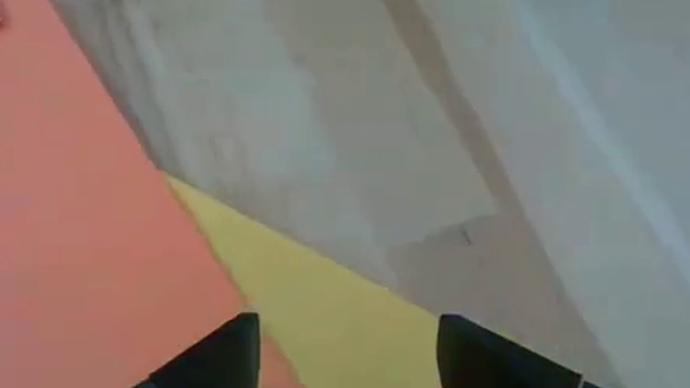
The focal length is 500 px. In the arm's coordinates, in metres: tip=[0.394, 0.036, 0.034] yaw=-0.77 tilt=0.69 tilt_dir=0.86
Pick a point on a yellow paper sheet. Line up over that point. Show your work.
Yellow paper sheet: pixel (342, 359)
Where the gripper would land: (352, 362)
Gap right in the picture ~ -0.003 m
Gap up in the picture ~ 0.001 m
Picture right, in the arm's axes = (cos(yaw), sin(yaw)) = (cos(-0.77), sin(-0.77)) = (0.718, -0.696)
Picture up, in the arm's axes = (-sin(yaw), cos(yaw)) = (0.696, 0.718)
Move = gap right * picture right + gap up * picture up = -0.003 * (0.718, -0.696) + 0.001 * (0.696, 0.718) = (-0.001, 0.003) m
Target = tip + move = (0.394, 0.036) + (-0.001, 0.003) = (0.393, 0.039) m
Length of the move = sqrt((-0.001)**2 + 0.003**2) = 0.003 m
Lined up before the move (within 0.02 m)? 0.003 < 0.02, so yes
